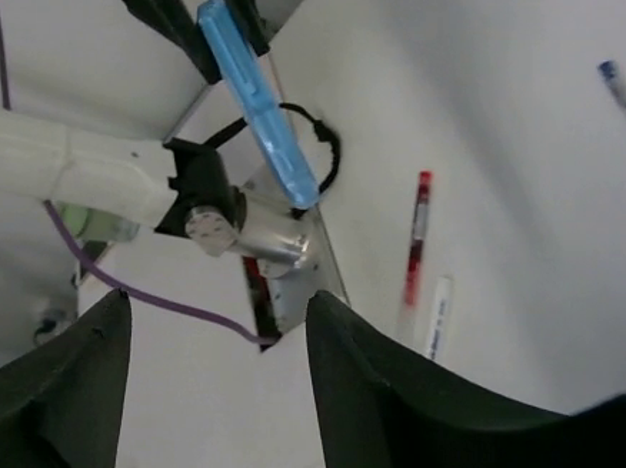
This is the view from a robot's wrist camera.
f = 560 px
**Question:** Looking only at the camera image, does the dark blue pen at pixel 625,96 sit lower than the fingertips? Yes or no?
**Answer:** no

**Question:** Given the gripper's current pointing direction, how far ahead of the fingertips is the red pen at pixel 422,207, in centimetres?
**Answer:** 22.6

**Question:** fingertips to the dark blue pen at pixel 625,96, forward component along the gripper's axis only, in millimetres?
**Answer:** 206

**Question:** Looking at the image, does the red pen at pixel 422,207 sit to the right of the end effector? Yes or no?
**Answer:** yes

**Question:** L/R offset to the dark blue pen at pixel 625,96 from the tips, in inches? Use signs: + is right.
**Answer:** 10.1

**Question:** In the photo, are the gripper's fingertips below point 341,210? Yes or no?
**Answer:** yes

